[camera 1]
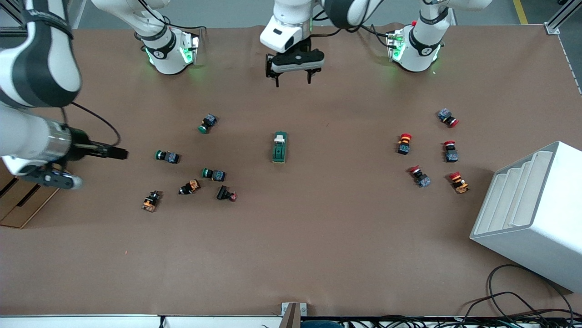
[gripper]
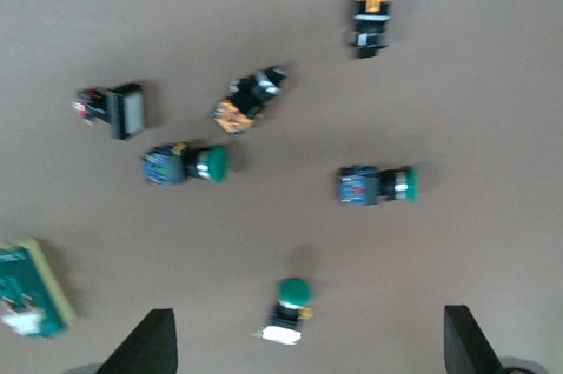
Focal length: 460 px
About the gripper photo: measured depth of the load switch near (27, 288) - 0.508 m.
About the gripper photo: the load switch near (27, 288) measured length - 0.123 m.
